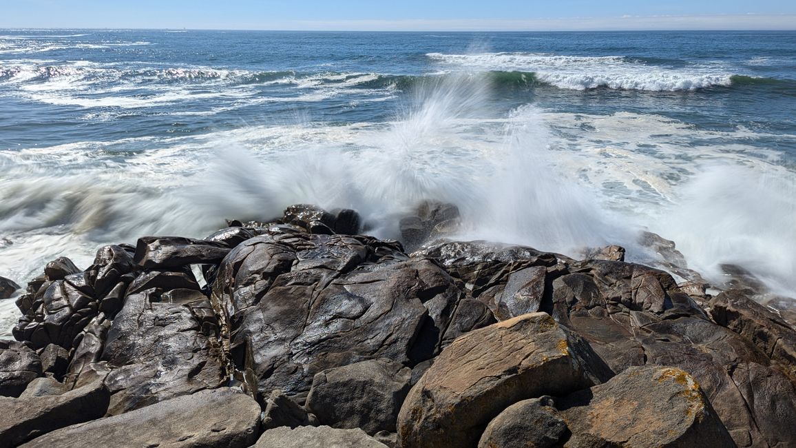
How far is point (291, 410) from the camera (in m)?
3.441
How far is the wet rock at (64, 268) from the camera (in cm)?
610.2
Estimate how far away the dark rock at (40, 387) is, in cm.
420.7
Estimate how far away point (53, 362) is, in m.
4.793
